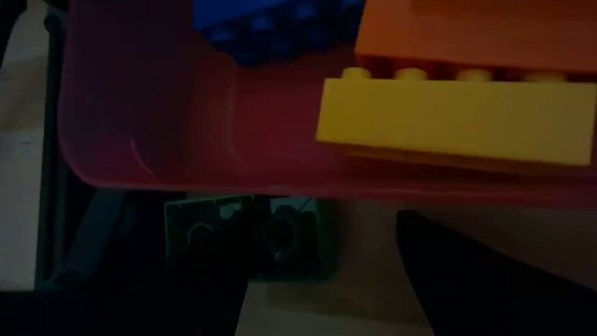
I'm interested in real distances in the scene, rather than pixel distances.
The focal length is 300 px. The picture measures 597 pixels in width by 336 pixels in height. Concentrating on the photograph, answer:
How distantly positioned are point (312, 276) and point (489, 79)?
81 millimetres

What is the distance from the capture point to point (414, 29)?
0.071 m

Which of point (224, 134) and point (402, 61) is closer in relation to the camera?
point (402, 61)

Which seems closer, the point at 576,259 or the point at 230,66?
the point at 576,259

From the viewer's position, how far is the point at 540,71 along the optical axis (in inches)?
2.52

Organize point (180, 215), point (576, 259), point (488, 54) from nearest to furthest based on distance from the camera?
point (488, 54) < point (576, 259) < point (180, 215)

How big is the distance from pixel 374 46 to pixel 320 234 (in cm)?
6.4

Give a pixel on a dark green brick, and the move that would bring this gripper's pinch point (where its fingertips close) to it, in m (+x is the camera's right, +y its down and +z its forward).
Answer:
(307,243), offset (-0.008, 0.007, 0.000)

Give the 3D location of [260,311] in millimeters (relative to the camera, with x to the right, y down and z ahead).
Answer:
(-17, 60, 129)

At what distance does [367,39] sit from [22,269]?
233 mm

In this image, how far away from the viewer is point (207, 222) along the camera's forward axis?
0.128 metres

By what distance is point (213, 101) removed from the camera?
13.2 centimetres

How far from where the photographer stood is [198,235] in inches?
5.14

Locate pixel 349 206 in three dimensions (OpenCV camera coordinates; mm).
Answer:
(19, 14, 118)

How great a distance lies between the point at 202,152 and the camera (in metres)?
0.128

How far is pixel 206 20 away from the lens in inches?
4.23

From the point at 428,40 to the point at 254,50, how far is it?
0.071 metres

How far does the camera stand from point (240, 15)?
10.3 cm
